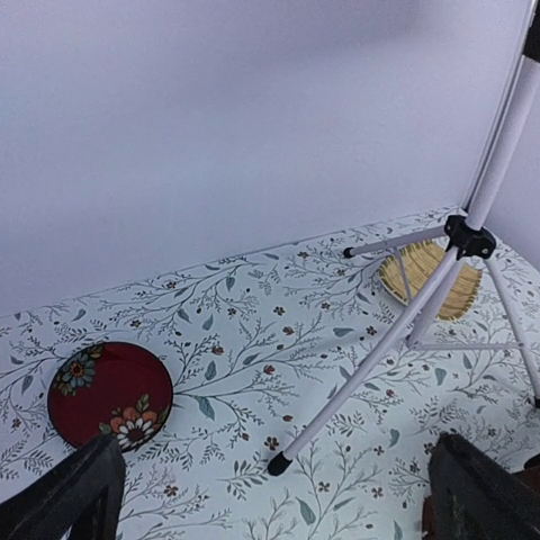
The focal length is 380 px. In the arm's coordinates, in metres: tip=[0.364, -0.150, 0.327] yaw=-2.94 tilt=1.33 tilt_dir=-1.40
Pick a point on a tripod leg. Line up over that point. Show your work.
Tripod leg: pixel (399, 329)
Spot straight below the gripper: below the picture
Offset right in the picture ≈ 0.142 m
Offset up in the picture ≈ 0.201 m
Picture right, in the arm's axes = (cos(yaw), sin(yaw)) = (cos(-2.94), sin(-2.94)) = (-0.980, -0.200)
Picture up, in the arm's axes = (-sin(yaw), cos(yaw)) = (0.200, -0.980)
Move = offset right · picture right + offset up · picture up = 0.142 · (-0.980, -0.200) + 0.201 · (0.200, -0.980) = (-0.099, -0.225) m
Target = tip + move = (0.364, -0.150) + (-0.099, -0.225) = (0.265, -0.375) m
Length of the move = √((-0.099)² + (-0.225)²) = 0.246 m
Lined up already (within 0.02 m)? 0.246 ≥ 0.02, so no
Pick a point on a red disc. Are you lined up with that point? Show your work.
Red disc: pixel (113, 388)
Spot straight below the gripper: below the picture
Offset right in the picture ≈ -0.168 m
Offset up in the picture ≈ 0.193 m
Picture right, in the arm's axes = (cos(yaw), sin(yaw)) = (cos(-2.94), sin(-2.94)) = (-0.980, -0.200)
Picture up, in the arm's axes = (-sin(yaw), cos(yaw)) = (0.200, -0.980)
Move = offset right · picture right + offset up · picture up = -0.168 · (-0.980, -0.200) + 0.193 · (0.200, -0.980) = (0.203, -0.156) m
Target = tip + move = (0.364, -0.150) + (0.203, -0.156) = (0.567, -0.306) m
Length of the move = √(0.203² + (-0.156)²) = 0.256 m
Lined up (within 0.02 m)? 0.256 ≥ 0.02, so no
